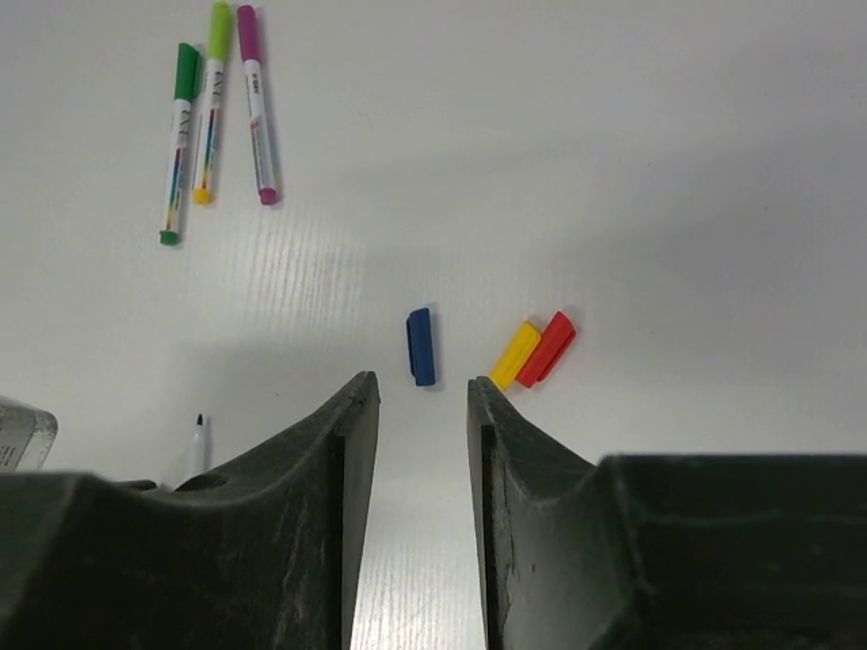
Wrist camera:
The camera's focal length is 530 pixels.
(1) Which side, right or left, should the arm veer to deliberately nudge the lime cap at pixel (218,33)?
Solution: left
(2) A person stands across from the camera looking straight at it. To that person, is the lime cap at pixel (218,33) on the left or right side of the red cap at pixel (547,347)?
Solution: right
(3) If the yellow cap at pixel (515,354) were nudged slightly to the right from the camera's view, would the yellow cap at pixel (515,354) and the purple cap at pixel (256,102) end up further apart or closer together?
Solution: further apart
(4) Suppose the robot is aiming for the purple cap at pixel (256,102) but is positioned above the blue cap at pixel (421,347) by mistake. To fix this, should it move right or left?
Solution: left
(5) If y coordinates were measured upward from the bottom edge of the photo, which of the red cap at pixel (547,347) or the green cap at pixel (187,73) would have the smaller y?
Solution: the red cap
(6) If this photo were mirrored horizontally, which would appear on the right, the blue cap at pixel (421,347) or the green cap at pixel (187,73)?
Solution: the green cap
